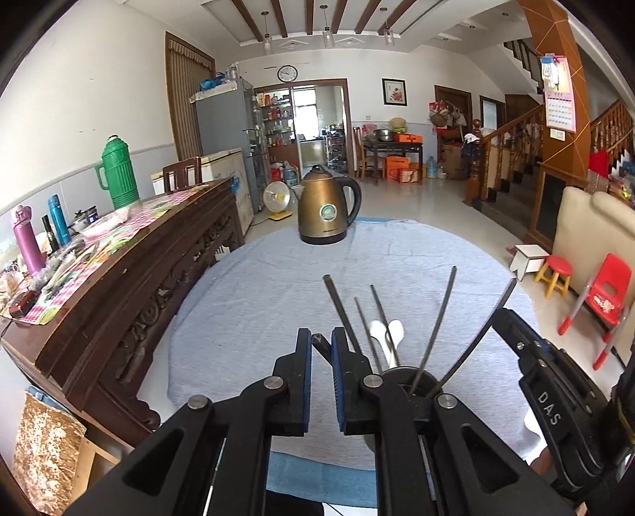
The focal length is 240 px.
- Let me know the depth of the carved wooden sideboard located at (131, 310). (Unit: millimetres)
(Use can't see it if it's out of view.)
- 365 mm.
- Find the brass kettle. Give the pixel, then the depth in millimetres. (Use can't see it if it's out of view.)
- (326, 210), 687 mm
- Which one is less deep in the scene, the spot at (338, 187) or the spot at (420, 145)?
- The spot at (338, 187).
